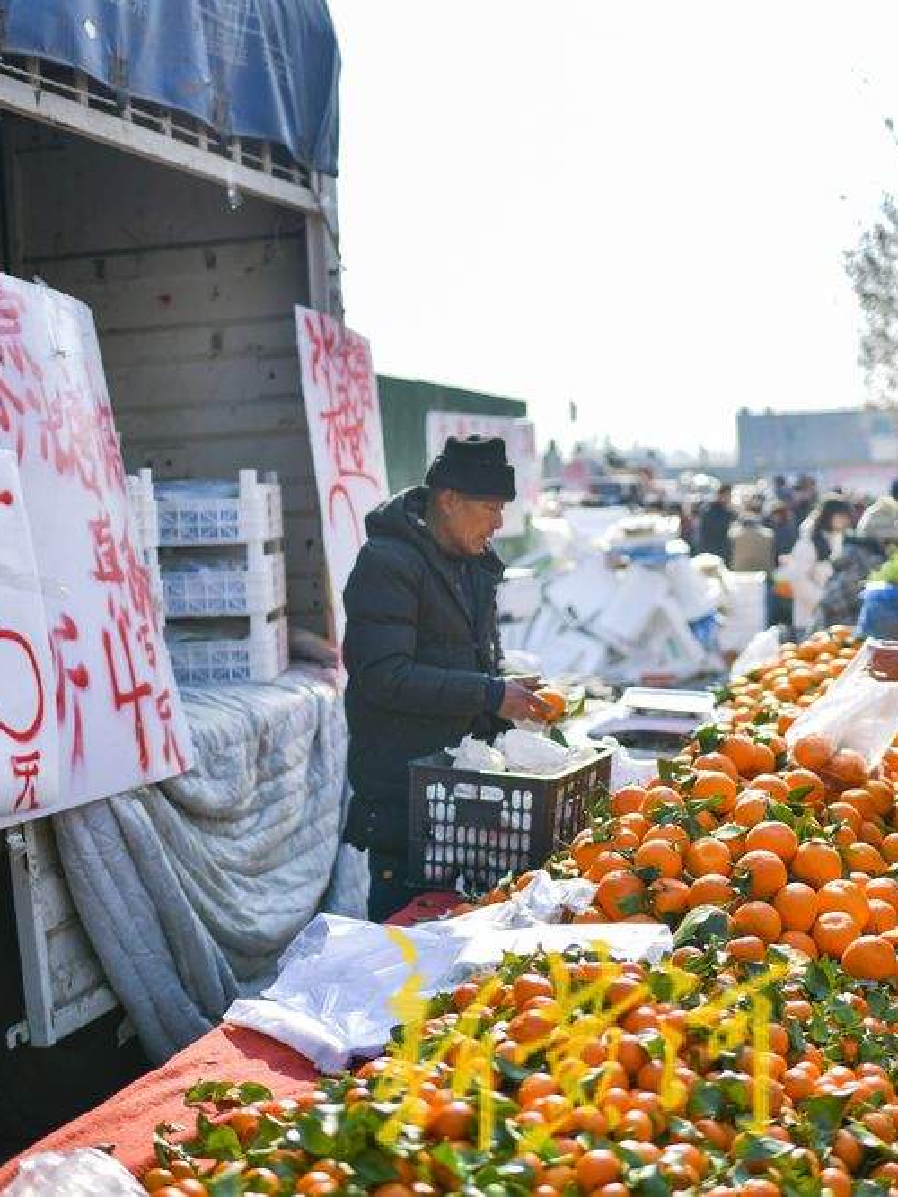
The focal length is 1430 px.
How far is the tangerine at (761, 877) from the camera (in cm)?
370.9
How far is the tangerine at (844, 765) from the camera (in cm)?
450.8
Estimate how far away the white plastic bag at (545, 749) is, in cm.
433.6
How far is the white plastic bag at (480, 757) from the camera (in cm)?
424.6
